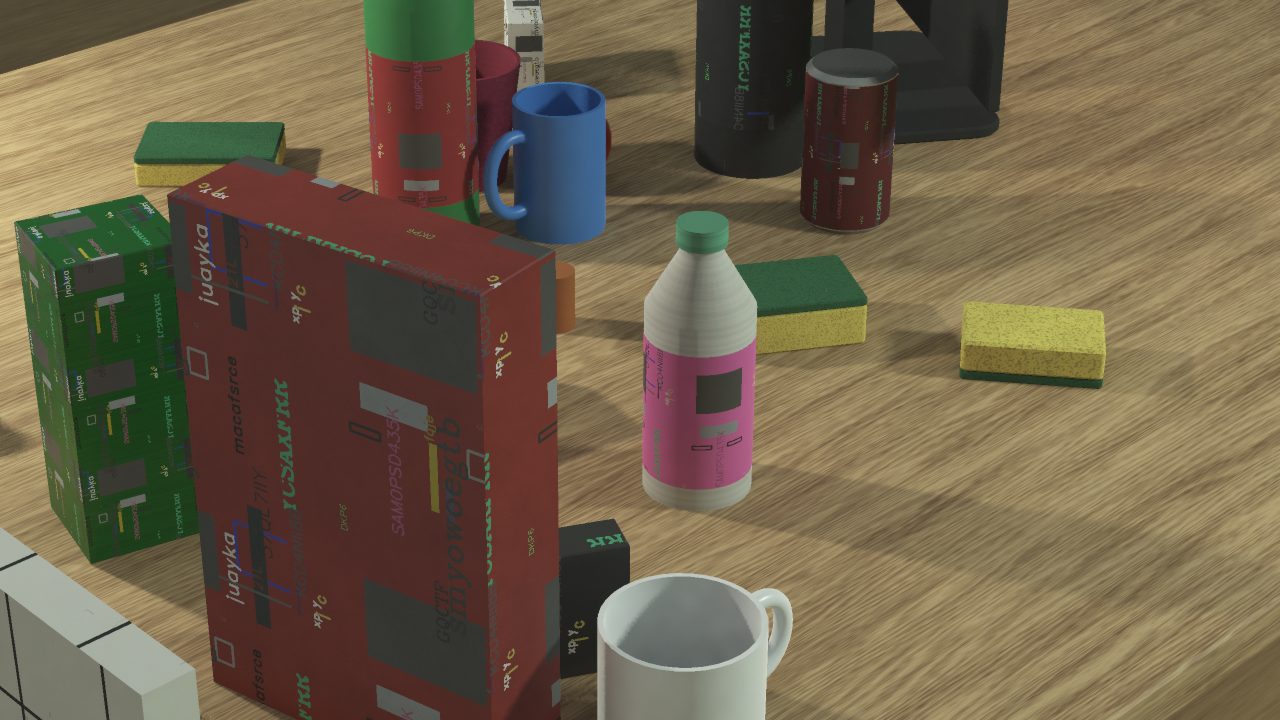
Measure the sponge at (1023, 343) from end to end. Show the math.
Actual span ≈ 9.2 cm
Edge pixels: (961, 339), (1105, 350)
Apparent span = √((1105 − 961)² + (350 − 339)²) = 144 px
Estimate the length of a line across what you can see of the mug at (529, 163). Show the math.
Actual span ≈ 8.9 cm
Edge pixels: (485, 163), (604, 163)
Apparent span = 604 − 485 = 119 px
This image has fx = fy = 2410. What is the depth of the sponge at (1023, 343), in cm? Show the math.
Distance = focal length × actual span ÷ apparent span = 2410 × 9.2 ÷ 144 = 154.0 cm
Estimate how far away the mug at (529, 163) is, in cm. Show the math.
Distance = focal length × actual span ÷ apparent span = 2410 × 8.9 ÷ 119 = 180.2 cm
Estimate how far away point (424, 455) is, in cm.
110.8
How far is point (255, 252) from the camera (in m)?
1.119
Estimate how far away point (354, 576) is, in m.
1.172
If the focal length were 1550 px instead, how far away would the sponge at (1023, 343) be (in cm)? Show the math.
Distance = focal length × actual span ÷ apparent span = 1550 × 9.2 ÷ 144 = 99.0 cm
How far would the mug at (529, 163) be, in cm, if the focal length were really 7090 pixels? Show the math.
Distance = focal length × actual span ÷ apparent span = 7090 × 8.9 ÷ 119 = 530.3 cm
